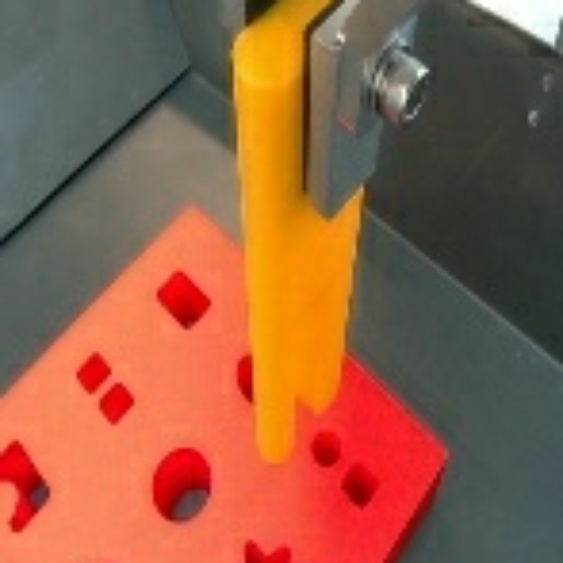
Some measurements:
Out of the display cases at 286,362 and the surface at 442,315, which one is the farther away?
Can't see any display cases
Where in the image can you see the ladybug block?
Can't see any ladybug block
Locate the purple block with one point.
Not in this picture
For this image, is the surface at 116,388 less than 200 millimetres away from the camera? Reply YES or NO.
NO
